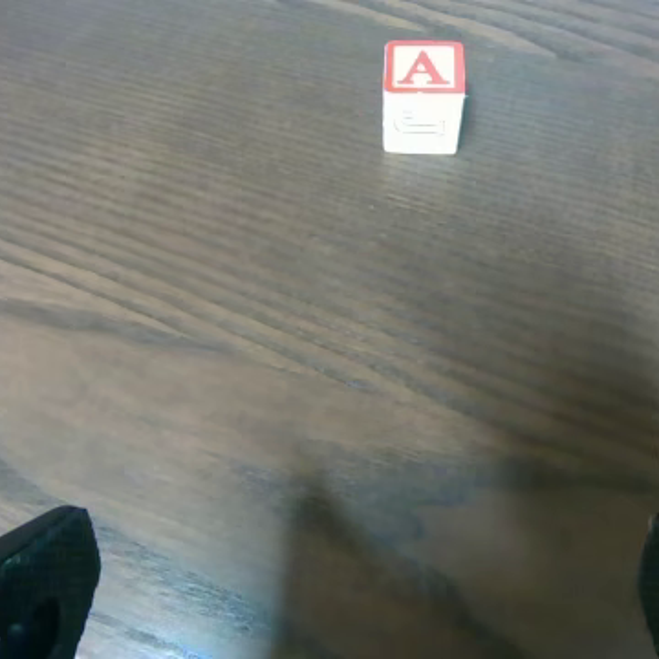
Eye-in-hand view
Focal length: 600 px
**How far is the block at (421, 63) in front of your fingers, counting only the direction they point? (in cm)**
About 17.3cm.

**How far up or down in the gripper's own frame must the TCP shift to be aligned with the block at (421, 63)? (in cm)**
Up by 6.4cm.

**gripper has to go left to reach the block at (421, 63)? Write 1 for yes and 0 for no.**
0

